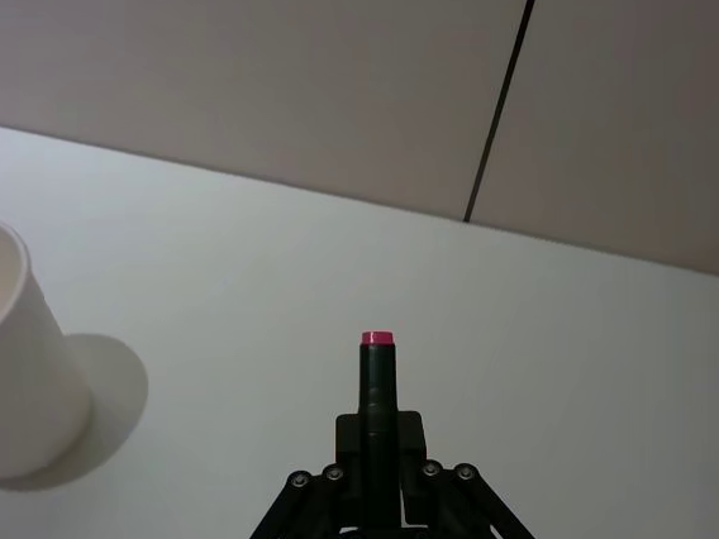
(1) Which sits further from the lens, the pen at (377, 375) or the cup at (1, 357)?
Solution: The cup.
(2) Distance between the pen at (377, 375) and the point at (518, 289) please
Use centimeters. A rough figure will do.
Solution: 21cm.
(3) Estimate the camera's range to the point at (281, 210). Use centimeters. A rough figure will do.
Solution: 38cm.
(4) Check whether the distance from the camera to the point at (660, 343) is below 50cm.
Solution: Yep.
